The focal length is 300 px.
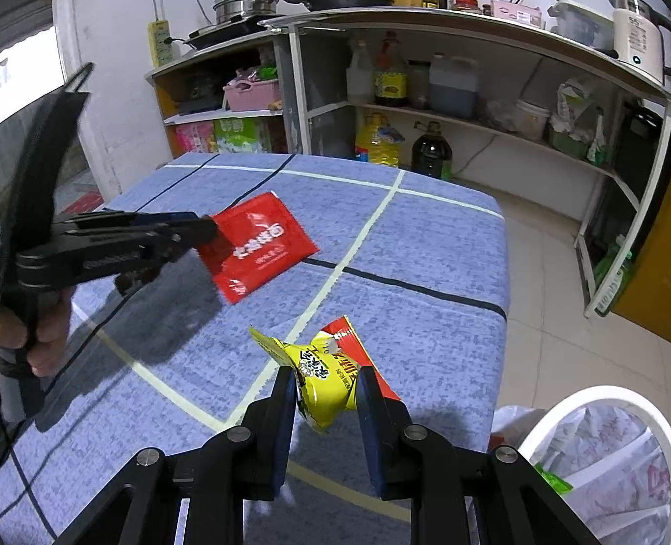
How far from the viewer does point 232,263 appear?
0.223m

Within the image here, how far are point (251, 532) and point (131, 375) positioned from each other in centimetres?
14.1

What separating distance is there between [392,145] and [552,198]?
0.673 m

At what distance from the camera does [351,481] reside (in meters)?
0.127

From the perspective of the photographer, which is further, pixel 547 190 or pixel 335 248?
pixel 547 190

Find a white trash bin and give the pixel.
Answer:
(619, 462)

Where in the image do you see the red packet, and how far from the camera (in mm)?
(257, 246), 234 mm

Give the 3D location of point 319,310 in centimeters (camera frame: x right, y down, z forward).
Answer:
(-1.1, 2.7, 21.5)

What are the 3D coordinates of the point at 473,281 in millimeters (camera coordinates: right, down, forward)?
(113, 5, 229)

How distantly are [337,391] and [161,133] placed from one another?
140.5 cm

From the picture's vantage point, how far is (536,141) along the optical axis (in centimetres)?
73.8

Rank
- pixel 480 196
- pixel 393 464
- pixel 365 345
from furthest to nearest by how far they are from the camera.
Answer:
1. pixel 480 196
2. pixel 365 345
3. pixel 393 464

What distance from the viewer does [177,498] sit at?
2.16 inches

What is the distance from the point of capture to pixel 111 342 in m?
0.196

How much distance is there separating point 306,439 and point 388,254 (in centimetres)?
16.7

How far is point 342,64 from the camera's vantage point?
921 millimetres

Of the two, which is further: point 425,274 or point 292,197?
point 292,197

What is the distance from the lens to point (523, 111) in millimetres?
705

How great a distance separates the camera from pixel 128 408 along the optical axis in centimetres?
15.4
